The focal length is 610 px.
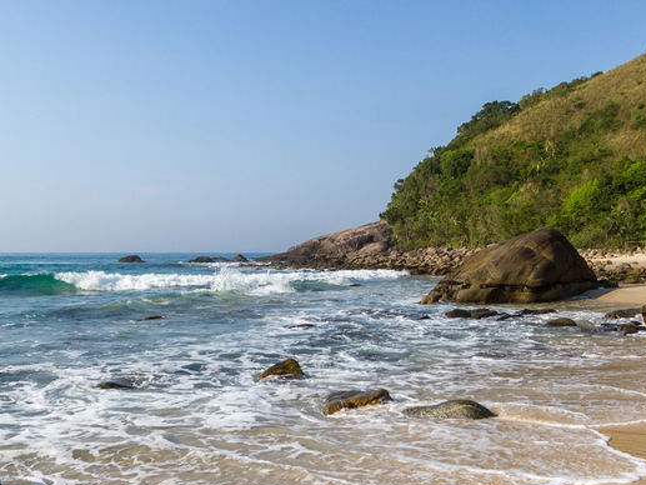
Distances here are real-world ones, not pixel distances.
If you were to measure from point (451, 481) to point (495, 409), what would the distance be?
2374 millimetres

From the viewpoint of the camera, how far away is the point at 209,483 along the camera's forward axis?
4.54 m

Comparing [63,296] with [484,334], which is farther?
[63,296]

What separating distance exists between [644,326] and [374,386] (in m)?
7.51

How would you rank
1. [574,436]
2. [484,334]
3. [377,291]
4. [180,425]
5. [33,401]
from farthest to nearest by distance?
[377,291], [484,334], [33,401], [180,425], [574,436]

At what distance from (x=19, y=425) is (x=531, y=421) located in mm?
5317

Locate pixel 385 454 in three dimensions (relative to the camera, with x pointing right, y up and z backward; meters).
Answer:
(0.53, -1.78, -5.00)

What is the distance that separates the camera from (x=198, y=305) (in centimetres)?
2259

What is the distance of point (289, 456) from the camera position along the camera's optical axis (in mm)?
5104

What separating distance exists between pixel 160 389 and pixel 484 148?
205 feet

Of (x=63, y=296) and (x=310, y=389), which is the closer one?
(x=310, y=389)

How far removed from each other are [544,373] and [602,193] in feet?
135

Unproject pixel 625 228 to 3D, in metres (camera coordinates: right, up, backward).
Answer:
(21.07, 0.88, -41.85)

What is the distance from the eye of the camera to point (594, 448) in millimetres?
4875

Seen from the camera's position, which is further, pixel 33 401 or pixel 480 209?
pixel 480 209

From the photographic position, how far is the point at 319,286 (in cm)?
3167

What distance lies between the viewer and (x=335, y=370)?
9.50 m

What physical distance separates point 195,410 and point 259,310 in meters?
13.3

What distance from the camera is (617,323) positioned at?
43.7 ft

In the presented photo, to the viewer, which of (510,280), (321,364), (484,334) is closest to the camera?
(321,364)

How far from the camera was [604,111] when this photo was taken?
6240cm

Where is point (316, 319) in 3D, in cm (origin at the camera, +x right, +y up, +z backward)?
(-14, -219, -1694)

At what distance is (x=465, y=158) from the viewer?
2638 inches
